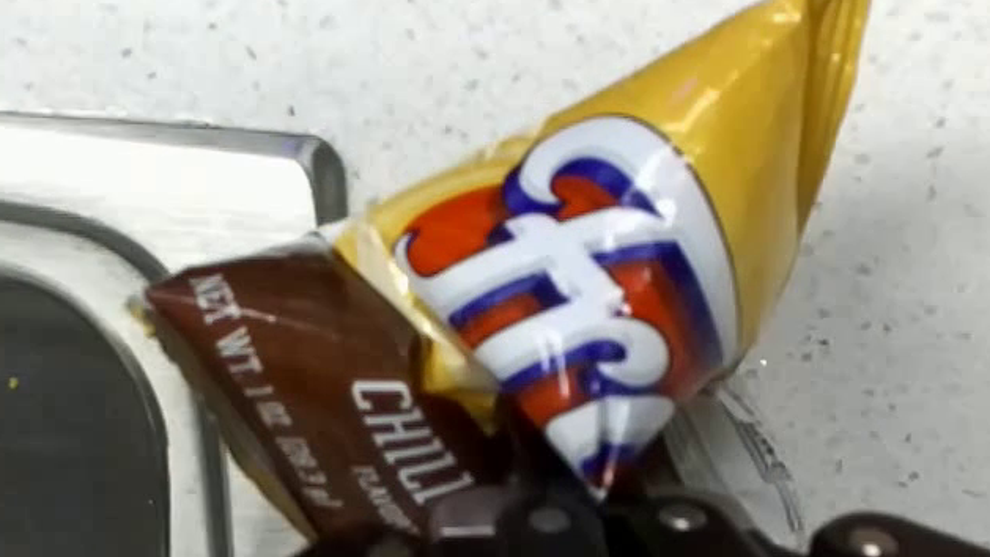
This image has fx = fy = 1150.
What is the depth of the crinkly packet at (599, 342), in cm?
14.4
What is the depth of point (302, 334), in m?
0.156
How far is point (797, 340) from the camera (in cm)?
25.2
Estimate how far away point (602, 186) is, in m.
0.138
